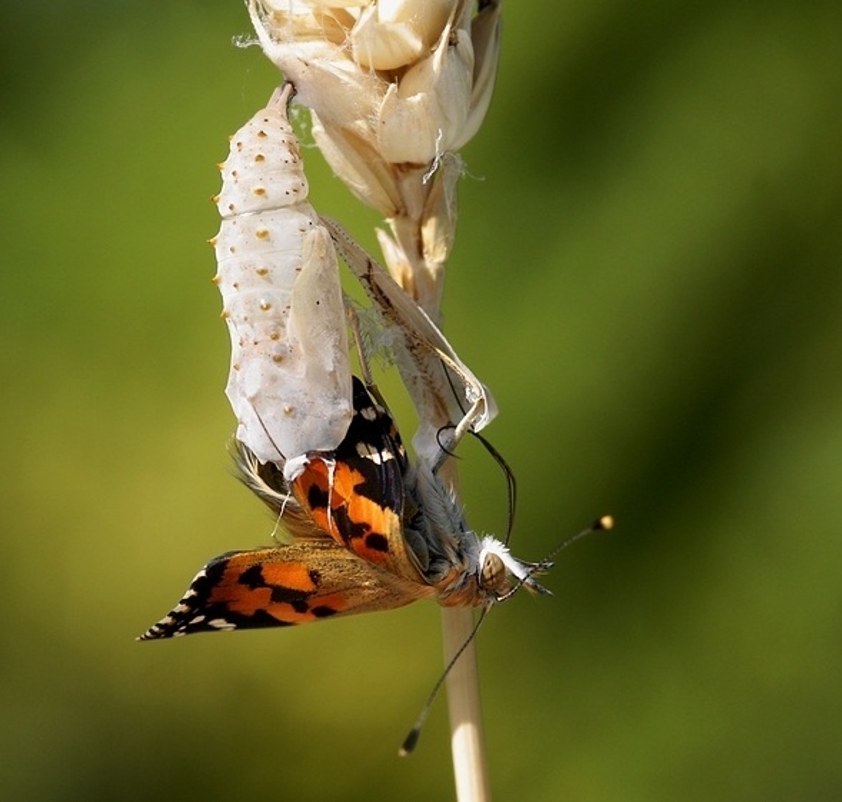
The white chrysalis shell at (280,299) — real length?
2.2 centimeters
Tell me the width of the white chrysalis shell at (280,299) in the real world.
0.7 centimeters
Any idea how wide the plant stem is?
0.2 centimeters
how far away is the plant stem from the camera in this shot
11.5 centimeters
Depth to the white chrysalis shell at (280,299), please.
11.5 centimeters
